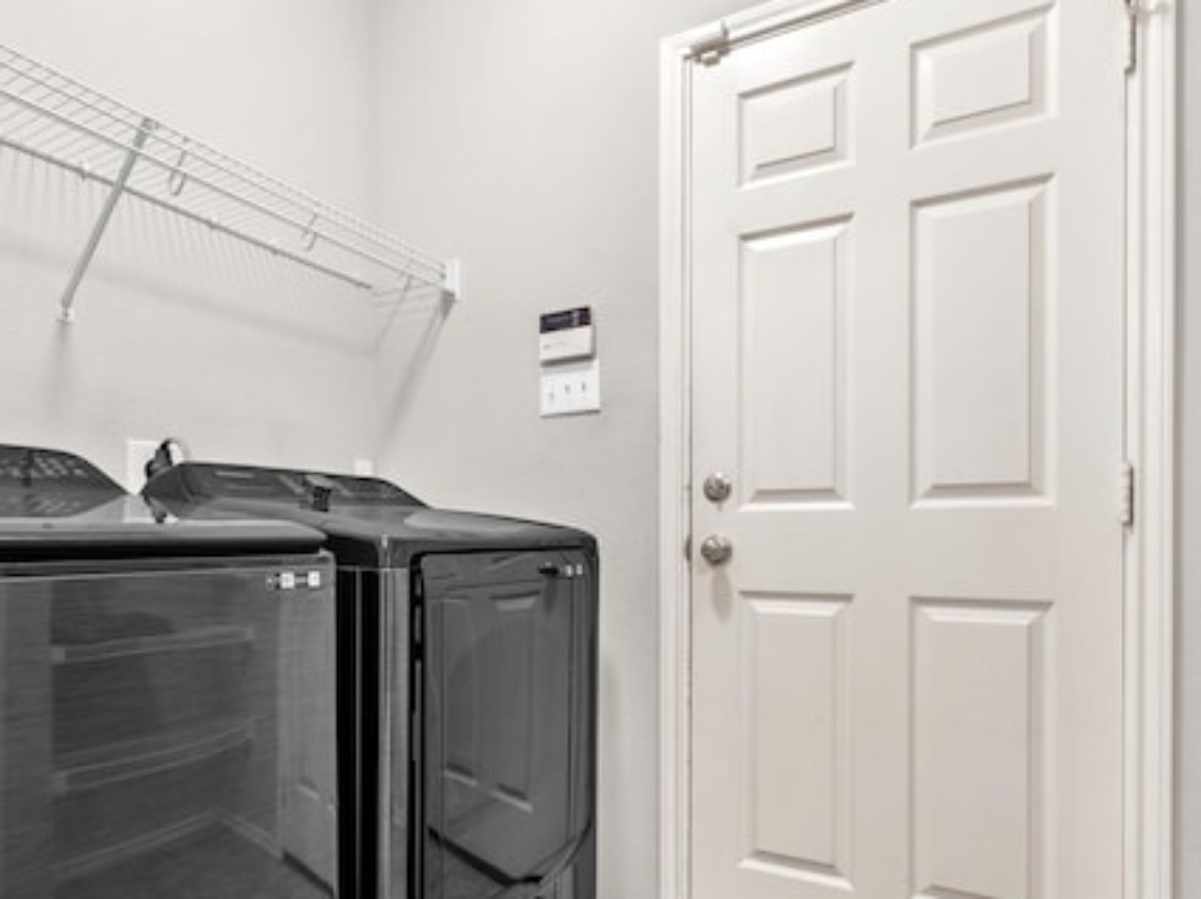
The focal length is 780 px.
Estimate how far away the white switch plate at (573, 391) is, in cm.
199.9
